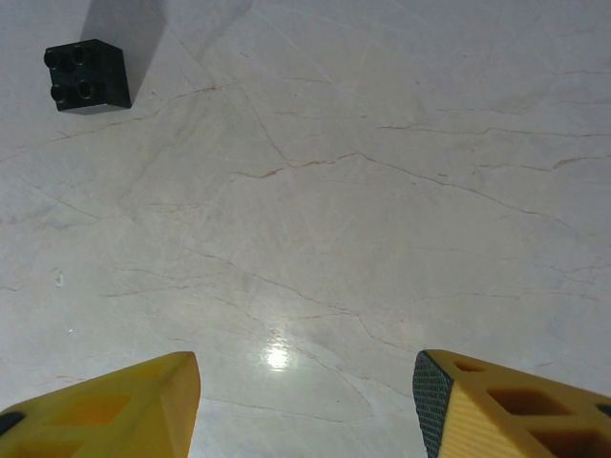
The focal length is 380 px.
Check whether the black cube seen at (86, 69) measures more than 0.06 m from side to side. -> nope
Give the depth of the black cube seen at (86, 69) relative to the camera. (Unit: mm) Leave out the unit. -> 186
